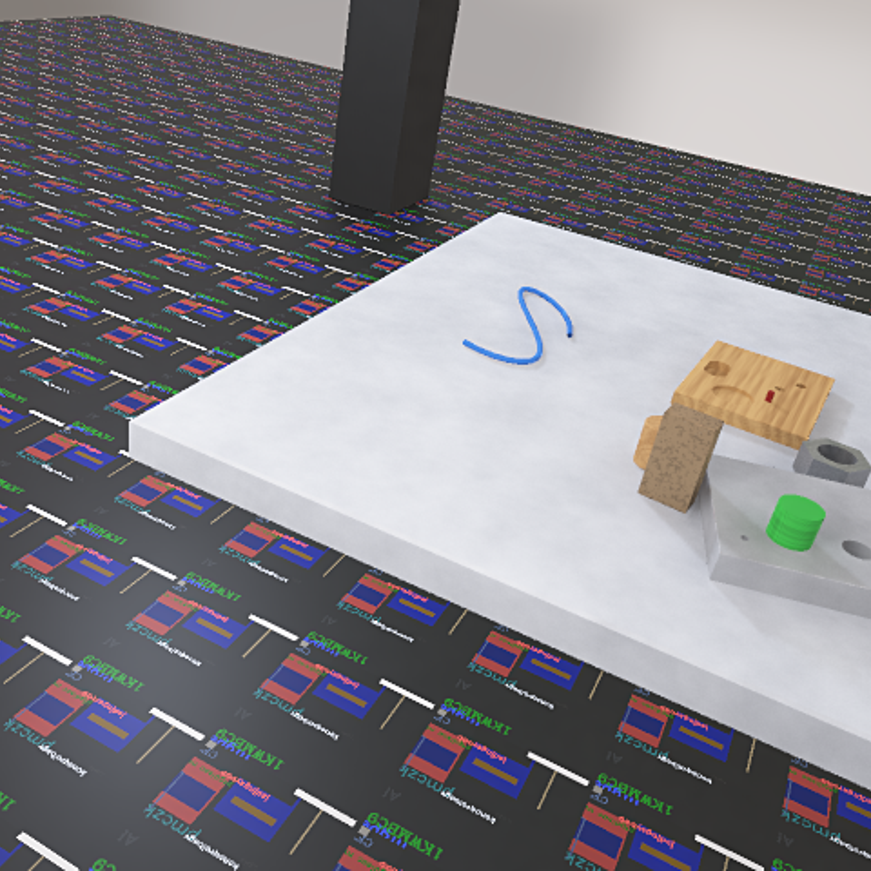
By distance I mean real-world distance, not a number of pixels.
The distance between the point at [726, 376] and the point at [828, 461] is 14 cm.
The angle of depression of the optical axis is 30 degrees.
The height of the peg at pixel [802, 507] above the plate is 2 cm.
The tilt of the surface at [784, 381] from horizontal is 1 degree.
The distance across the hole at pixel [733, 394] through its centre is 3 cm.
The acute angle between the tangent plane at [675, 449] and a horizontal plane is 90 degrees.
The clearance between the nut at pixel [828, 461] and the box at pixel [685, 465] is 9 cm.
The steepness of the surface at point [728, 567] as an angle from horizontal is 89 degrees.
